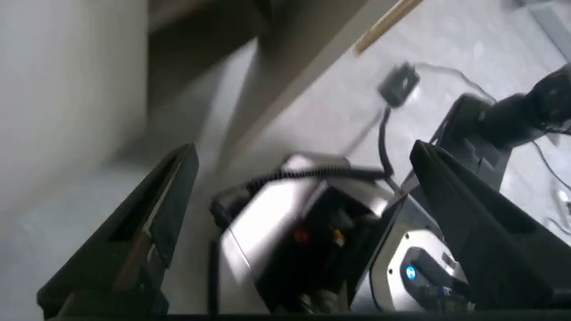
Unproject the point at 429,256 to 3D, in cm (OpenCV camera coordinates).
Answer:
(19.9, 12.7, 39.8)

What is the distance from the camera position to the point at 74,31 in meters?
0.244

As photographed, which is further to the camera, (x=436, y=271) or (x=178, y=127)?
(x=178, y=127)

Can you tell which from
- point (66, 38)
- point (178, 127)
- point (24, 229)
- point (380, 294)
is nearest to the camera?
point (66, 38)

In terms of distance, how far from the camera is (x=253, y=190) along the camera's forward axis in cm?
55.8

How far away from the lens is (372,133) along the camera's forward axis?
101.5 cm

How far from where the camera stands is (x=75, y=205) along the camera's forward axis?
60.9 cm

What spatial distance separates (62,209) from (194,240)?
0.284 metres

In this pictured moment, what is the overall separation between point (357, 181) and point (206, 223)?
38.2cm

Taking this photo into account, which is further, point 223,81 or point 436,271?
point 223,81

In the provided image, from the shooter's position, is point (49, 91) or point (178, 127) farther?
point (178, 127)

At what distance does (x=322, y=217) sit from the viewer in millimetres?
598

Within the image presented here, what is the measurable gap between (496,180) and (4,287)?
0.879 m

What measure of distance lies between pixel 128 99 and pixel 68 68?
17.8cm

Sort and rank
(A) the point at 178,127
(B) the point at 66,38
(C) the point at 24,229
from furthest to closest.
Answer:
(A) the point at 178,127
(C) the point at 24,229
(B) the point at 66,38

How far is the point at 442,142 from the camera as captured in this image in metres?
0.447

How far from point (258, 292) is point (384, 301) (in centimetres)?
22.7

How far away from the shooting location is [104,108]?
411mm

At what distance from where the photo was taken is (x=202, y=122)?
0.775m

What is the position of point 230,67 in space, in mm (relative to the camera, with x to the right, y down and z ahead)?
(-157, -279, 837)

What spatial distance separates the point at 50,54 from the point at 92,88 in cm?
10.1

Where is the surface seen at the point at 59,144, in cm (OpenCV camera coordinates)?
(-30.7, -2.7, 39.1)

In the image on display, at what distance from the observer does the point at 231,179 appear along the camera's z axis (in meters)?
0.779
